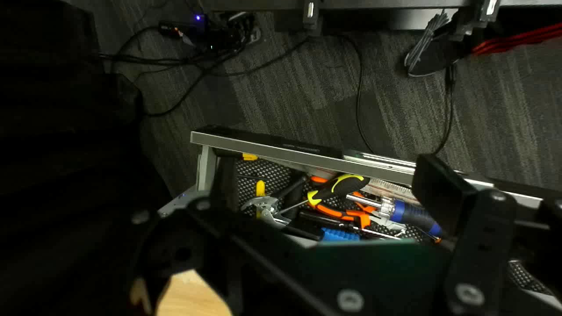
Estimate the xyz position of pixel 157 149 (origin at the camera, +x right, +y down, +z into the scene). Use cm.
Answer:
(-69.4, -4.9, 179.9)

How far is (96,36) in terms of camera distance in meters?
1.725

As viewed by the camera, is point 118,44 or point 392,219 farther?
point 118,44

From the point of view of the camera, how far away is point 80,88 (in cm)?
151.6

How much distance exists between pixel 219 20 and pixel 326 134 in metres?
0.751

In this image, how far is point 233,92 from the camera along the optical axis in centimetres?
163.5

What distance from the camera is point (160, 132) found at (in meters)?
1.775

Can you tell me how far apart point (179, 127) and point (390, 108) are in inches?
42.69

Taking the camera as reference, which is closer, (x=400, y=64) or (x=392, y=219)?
(x=392, y=219)

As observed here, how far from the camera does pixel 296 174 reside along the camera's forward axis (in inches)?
23.74

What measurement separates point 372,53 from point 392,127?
344 mm

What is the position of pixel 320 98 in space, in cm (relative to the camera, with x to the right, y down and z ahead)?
(18.4, -28.7, 152.8)

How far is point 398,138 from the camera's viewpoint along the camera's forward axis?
4.811 ft

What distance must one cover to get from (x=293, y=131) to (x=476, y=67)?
826 mm

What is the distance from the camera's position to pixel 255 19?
5.081 feet

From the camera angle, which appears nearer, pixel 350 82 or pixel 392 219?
pixel 392 219

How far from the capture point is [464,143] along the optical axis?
1395 millimetres

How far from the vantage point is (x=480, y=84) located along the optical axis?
1.345 meters

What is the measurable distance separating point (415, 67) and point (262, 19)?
0.738 m

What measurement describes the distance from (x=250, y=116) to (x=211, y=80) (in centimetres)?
27.4

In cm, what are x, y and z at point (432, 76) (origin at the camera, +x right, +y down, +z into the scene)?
(65.0, -35.6, 139.0)
